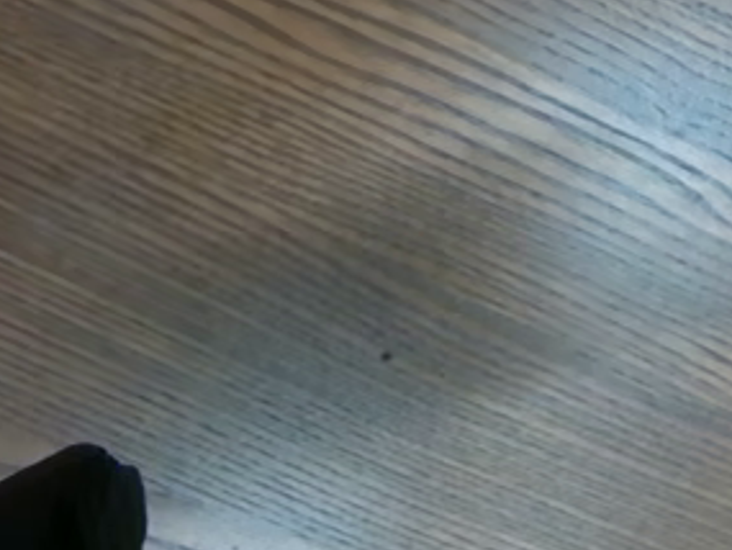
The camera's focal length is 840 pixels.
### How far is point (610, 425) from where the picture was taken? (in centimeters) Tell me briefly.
Roughly 25.9 centimetres from the viewpoint.

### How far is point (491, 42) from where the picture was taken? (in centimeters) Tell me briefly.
Roughly 23.9 centimetres from the viewpoint.

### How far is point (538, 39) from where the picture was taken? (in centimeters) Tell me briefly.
Roughly 23.7 centimetres from the viewpoint.

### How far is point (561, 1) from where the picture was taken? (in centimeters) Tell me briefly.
Roughly 23.4 centimetres from the viewpoint.

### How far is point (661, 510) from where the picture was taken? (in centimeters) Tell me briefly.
Roughly 26.3 centimetres from the viewpoint.

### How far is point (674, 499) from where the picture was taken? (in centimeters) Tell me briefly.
Roughly 26.1 centimetres from the viewpoint.

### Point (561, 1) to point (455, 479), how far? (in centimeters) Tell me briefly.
approx 15.0 centimetres

